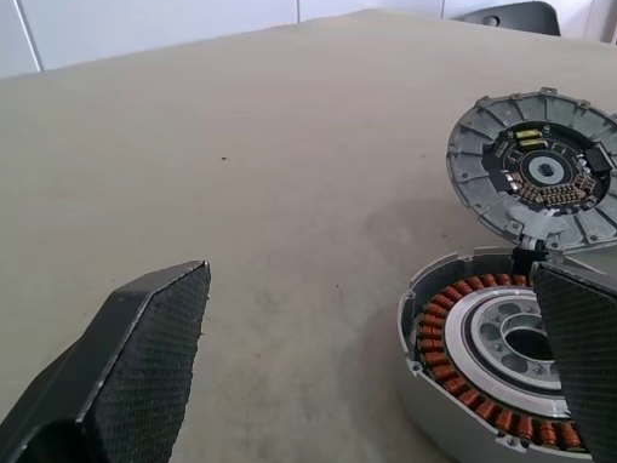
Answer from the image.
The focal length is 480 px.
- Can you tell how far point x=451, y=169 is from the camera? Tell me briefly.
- The camera is 18.3 cm from point x=451, y=169.
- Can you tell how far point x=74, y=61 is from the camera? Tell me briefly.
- The camera is 50.3 cm from point x=74, y=61.
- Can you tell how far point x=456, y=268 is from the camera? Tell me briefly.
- The camera is 16.2 cm from point x=456, y=268.
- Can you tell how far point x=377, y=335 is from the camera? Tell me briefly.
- The camera is 17.1 cm from point x=377, y=335.
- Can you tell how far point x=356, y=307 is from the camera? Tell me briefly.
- The camera is 18.3 cm from point x=356, y=307.
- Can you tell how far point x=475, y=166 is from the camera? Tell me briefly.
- The camera is 18.2 cm from point x=475, y=166.
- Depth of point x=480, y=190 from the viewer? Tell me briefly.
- About 17.6 cm.
